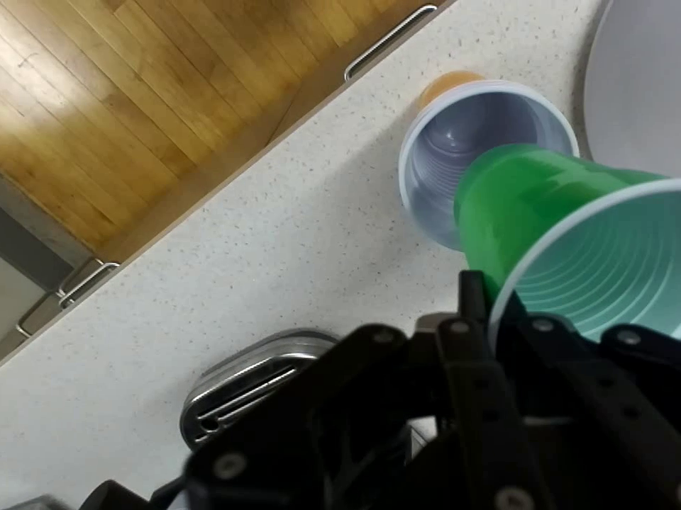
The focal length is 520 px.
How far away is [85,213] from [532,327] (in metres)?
1.48

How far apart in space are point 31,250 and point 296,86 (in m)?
0.85

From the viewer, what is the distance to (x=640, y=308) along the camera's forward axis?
7.34 inches

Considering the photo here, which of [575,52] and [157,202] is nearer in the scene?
[575,52]

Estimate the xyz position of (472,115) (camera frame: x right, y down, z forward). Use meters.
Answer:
(0.092, -0.097, 0.356)

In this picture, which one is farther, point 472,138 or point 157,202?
point 157,202

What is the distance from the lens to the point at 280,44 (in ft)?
3.80

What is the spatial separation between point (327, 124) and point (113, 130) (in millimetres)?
1067

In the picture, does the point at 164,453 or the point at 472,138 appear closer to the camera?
the point at 472,138

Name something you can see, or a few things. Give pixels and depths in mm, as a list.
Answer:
- green cup (523, 213): 150 mm

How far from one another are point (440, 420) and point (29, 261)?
1.56 m

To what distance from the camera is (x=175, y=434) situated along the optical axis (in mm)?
569

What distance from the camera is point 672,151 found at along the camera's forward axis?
372mm

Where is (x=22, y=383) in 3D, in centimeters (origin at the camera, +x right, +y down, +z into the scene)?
(-31.8, 13.0, 55.3)

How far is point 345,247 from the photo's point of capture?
0.44 metres

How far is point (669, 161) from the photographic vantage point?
1.232 ft

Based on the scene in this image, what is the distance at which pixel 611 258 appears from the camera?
20.2 centimetres

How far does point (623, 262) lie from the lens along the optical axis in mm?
197
